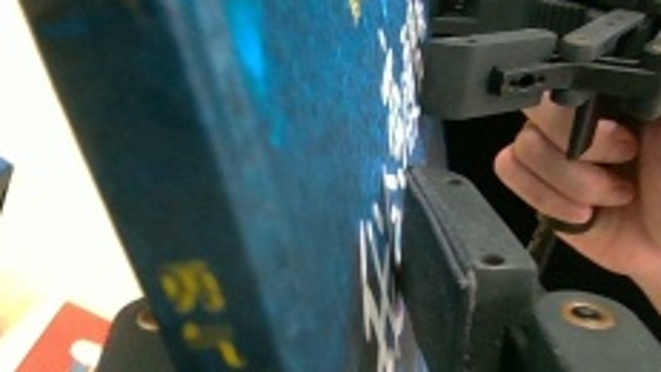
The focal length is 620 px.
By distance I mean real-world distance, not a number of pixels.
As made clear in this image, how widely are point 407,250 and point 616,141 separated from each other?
214 millimetres

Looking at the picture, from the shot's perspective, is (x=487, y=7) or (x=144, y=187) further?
(x=487, y=7)

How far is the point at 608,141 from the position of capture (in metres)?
0.278

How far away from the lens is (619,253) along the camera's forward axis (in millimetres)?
325

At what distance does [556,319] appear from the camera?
72 millimetres

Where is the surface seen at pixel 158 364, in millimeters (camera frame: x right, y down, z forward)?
(-19, 19, 66)

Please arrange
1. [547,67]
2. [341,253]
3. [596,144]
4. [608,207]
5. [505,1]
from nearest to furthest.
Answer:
[341,253] < [547,67] < [505,1] < [596,144] < [608,207]

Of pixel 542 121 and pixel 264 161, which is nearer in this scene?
pixel 264 161

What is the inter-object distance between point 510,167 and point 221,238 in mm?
285

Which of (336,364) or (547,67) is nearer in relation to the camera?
(336,364)

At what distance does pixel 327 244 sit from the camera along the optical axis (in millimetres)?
62

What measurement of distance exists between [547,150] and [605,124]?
1.10 inches

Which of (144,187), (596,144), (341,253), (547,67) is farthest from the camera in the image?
(596,144)

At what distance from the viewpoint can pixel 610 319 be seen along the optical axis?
2.85 inches

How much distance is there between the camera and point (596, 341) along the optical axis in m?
0.068

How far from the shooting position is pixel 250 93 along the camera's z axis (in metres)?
0.045

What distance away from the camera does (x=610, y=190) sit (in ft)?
0.972

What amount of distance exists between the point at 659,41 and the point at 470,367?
187 millimetres

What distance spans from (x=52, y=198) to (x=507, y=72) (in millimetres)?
290

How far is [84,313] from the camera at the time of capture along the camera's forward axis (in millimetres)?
318

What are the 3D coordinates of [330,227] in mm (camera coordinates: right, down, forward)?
(0, 4, 64)

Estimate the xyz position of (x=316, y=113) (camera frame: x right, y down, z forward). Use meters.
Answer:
(-0.002, -0.007, 0.064)

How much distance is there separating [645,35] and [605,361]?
19.7 cm
